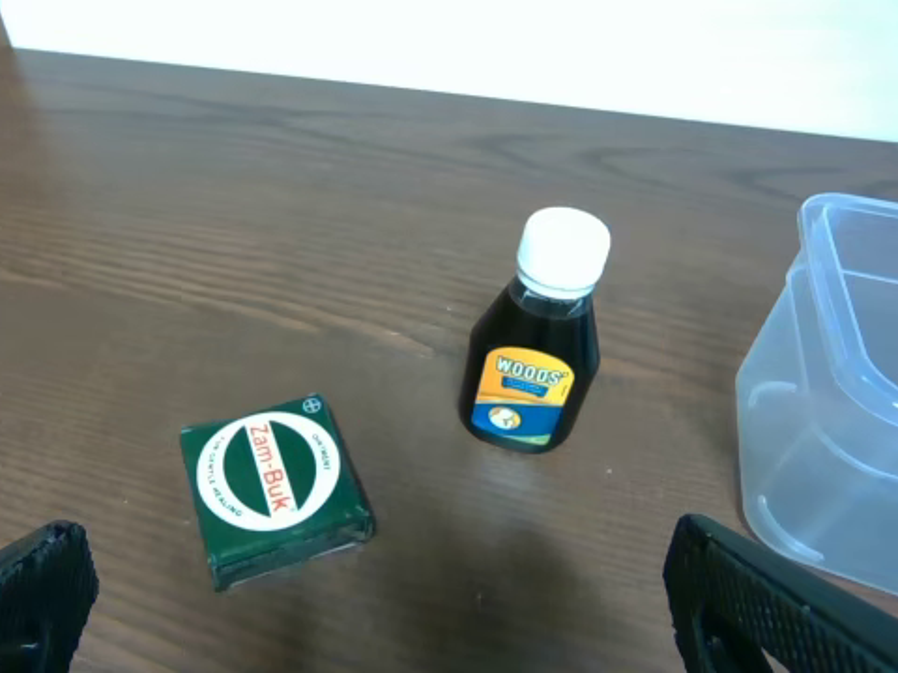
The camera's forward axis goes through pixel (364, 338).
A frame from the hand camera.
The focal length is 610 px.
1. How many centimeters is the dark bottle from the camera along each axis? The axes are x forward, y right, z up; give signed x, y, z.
(23.6, 6.5, 0.0)
